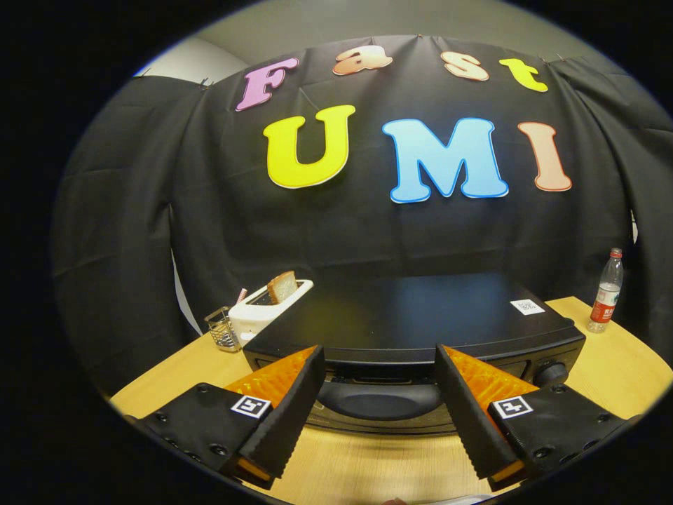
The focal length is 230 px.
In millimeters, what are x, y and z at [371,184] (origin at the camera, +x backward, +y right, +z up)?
(-614, 90, 218)

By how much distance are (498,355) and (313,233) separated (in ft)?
1.994

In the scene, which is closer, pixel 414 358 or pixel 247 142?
pixel 414 358

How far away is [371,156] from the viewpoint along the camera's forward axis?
604 millimetres

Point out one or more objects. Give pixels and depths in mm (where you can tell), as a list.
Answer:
- white pop-up toaster [261,311]: 331 mm
- small wire basket [219,330]
- black toaster oven [415,315]: 205 mm
- clear plastic bottle [607,292]
- light wooden table [621,361]
- round control knob [552,373]: 95 mm

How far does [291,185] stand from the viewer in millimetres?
681

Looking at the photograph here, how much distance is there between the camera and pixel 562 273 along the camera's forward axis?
45.8 cm

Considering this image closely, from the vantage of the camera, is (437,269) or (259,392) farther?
(437,269)

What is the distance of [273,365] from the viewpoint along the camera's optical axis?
114 mm

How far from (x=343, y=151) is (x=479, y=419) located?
707mm

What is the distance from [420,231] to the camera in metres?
0.590

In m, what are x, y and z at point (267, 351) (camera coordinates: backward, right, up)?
(-0.176, -0.064, -0.095)

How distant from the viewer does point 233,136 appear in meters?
0.741

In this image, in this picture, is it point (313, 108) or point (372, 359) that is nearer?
point (372, 359)

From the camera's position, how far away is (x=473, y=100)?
0.481m

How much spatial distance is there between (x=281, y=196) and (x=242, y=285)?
37.5 cm

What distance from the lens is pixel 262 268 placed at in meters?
0.741

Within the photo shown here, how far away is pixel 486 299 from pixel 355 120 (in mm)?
678
